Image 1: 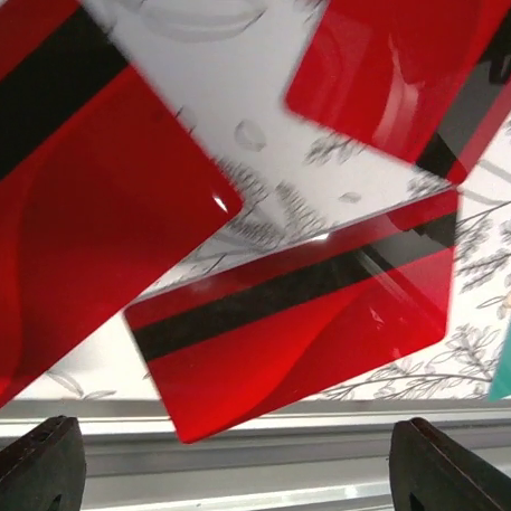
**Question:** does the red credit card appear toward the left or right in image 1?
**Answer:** Left

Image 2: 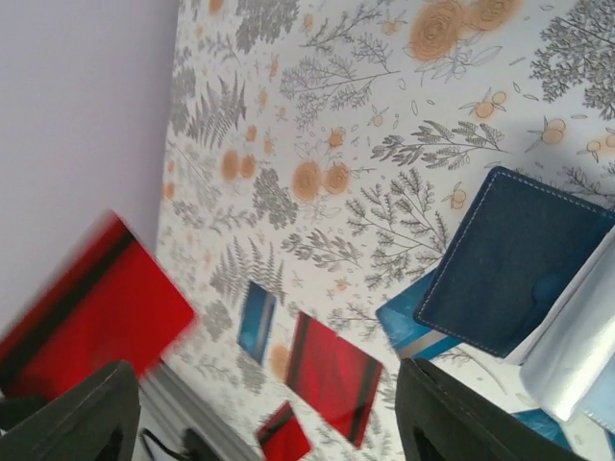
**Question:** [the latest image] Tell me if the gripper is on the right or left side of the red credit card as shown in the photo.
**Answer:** Right

